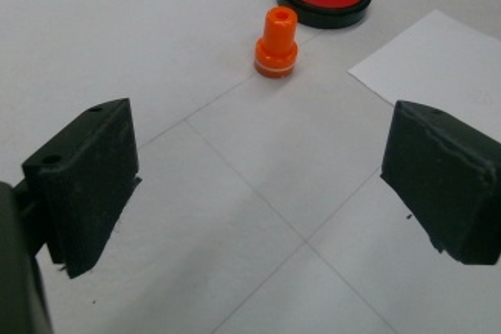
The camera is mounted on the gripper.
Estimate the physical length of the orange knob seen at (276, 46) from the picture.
About 3.9 centimeters
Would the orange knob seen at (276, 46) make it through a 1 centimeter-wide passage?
No
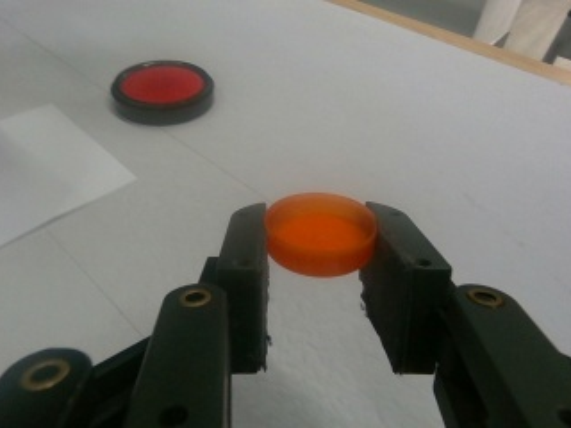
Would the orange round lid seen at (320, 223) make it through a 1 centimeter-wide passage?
No
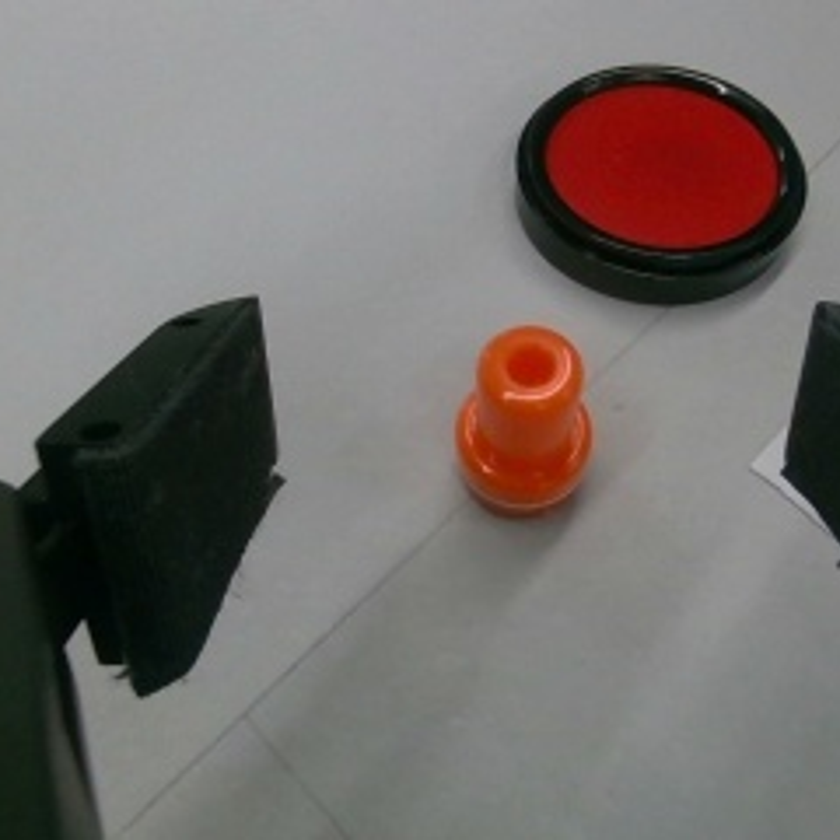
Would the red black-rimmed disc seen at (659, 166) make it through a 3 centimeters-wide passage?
No
